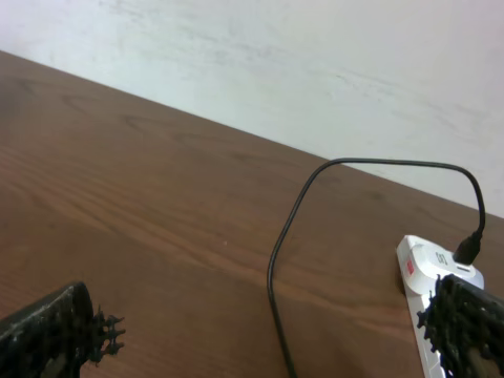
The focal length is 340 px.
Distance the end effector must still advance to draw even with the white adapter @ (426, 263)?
7.8 inches
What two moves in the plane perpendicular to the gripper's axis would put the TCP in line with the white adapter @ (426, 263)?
Right: 6.4 inches, then down: 5.2 inches
